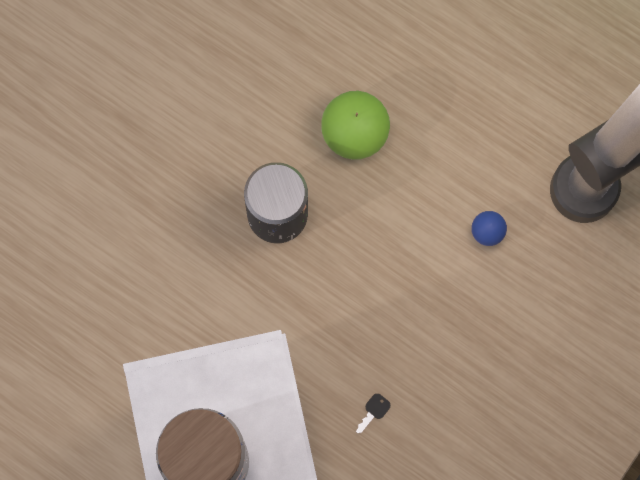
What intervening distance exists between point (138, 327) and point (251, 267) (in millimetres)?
154

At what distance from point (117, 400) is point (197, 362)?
308 mm

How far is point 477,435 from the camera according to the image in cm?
187.7

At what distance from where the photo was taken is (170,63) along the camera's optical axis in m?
1.975

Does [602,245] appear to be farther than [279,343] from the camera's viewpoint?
Yes

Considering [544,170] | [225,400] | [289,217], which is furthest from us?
[544,170]

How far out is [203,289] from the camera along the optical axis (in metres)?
1.913

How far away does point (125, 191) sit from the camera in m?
1.939

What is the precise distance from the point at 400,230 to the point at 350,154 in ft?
0.373

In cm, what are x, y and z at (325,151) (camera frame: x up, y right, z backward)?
(10.9, 0.7, -195.2)

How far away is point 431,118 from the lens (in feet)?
6.439

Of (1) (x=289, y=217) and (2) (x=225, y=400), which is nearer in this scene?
(2) (x=225, y=400)

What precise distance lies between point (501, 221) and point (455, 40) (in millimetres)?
249

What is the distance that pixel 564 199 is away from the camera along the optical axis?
1.905 metres

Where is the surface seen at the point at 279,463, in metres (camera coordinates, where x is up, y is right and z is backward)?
(-0.223, -0.040, -1.584)

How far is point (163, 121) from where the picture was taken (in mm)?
1959

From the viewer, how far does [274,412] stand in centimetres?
159.5
